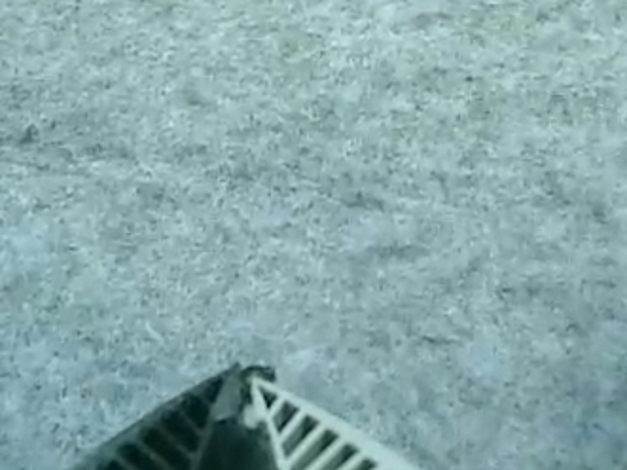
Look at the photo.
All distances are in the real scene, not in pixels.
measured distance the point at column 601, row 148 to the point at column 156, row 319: 4.7 inches.
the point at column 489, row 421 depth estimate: 7.3 inches.
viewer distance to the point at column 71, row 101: 9.5 inches.
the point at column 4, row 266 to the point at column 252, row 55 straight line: 3.5 inches.
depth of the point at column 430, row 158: 8.8 inches.
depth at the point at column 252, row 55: 9.6 inches.
